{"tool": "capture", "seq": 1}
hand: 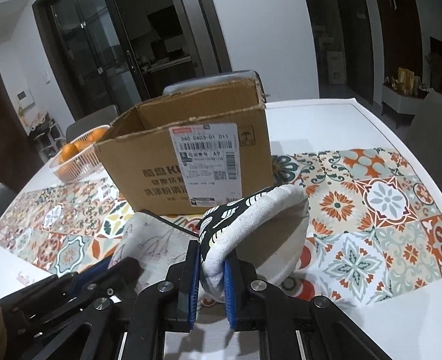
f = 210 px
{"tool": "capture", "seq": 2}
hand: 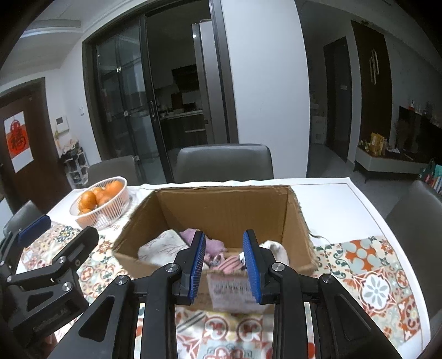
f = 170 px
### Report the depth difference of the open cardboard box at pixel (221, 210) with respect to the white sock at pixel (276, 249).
Approx. 0.07 metres

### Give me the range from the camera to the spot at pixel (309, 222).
Approx. 0.37 metres

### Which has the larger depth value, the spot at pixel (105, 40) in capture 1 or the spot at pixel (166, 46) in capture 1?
The spot at pixel (166, 46) in capture 1

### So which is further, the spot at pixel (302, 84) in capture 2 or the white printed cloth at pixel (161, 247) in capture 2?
The spot at pixel (302, 84) in capture 2

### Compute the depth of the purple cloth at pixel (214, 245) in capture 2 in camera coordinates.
Approx. 0.28 metres

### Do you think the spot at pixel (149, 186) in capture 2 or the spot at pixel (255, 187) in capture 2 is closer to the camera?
The spot at pixel (255, 187) in capture 2

